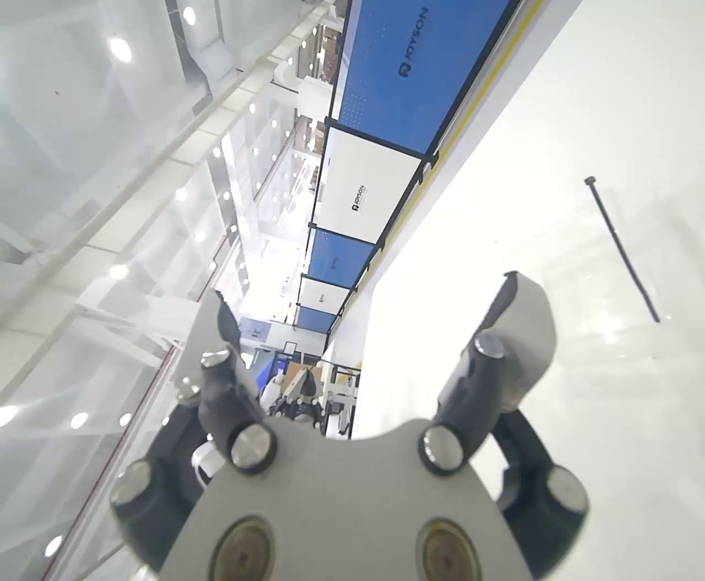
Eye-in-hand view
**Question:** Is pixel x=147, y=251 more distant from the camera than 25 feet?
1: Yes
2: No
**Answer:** 2

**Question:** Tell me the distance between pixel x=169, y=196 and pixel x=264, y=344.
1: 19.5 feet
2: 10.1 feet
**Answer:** 2

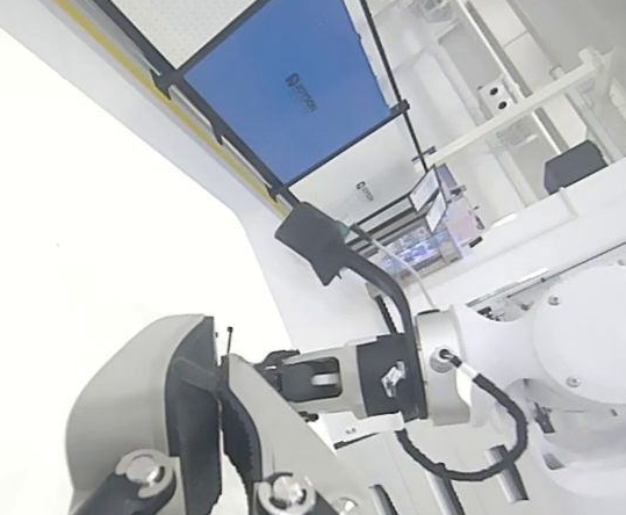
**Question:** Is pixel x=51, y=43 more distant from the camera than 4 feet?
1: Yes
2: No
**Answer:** 1

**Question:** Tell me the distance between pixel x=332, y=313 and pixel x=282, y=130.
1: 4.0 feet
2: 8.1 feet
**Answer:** 1

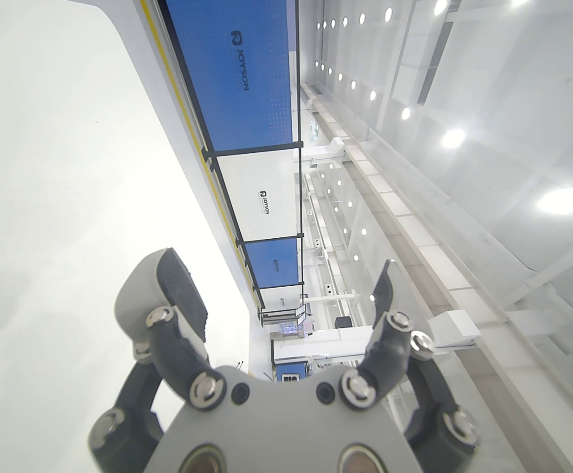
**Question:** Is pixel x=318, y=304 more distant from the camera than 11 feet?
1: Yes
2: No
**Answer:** 1

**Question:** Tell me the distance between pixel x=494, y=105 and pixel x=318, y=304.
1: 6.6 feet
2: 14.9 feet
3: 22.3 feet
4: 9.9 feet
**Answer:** 2

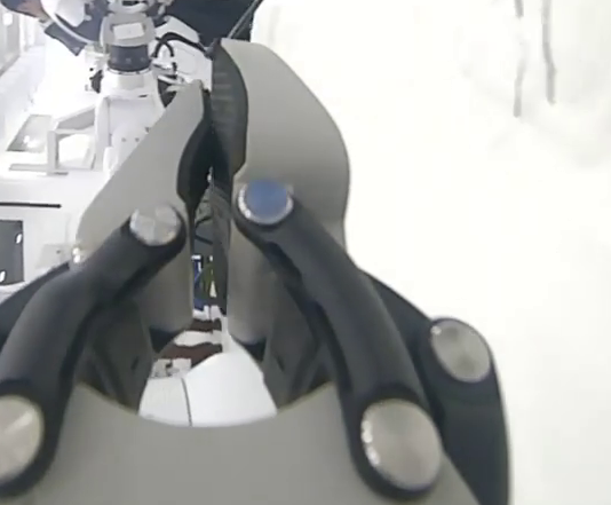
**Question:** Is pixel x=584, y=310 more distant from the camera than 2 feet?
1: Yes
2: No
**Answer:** 2

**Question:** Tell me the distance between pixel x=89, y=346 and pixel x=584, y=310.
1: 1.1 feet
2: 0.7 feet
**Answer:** 2

